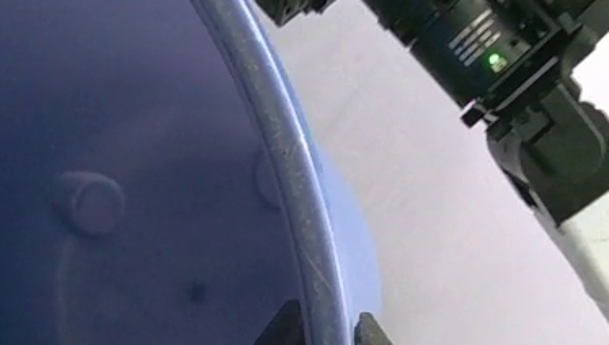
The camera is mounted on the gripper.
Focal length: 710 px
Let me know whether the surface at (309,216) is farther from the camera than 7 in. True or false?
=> false
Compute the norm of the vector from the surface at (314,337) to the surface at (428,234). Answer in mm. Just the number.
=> 649
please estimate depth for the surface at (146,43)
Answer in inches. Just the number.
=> 6.6
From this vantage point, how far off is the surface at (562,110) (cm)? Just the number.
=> 38.6
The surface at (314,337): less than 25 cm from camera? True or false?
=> true
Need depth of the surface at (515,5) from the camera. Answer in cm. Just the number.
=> 38.8
